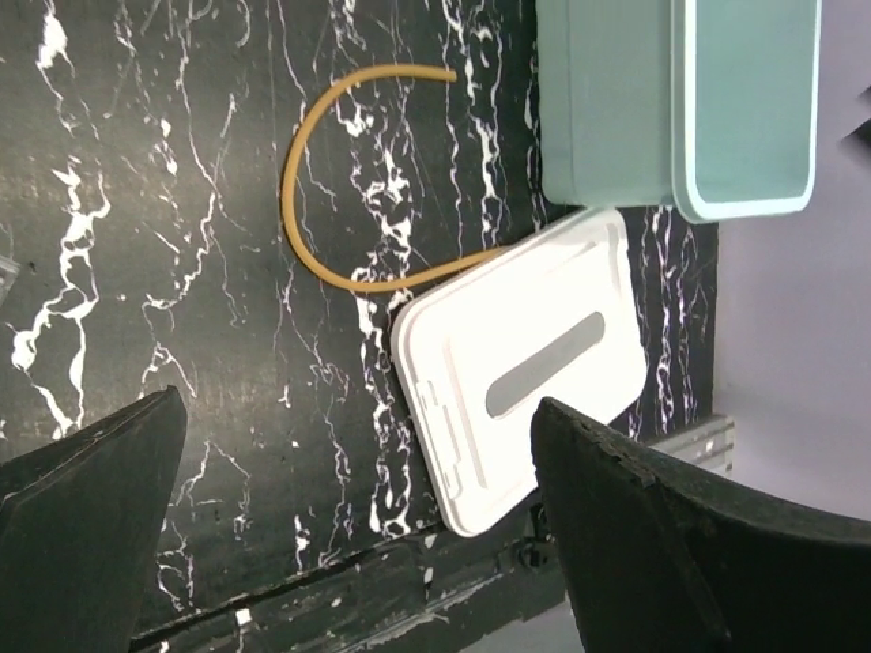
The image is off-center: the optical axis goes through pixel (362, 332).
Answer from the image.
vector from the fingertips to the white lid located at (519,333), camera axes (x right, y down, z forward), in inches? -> (5.4, -0.6, 13.9)
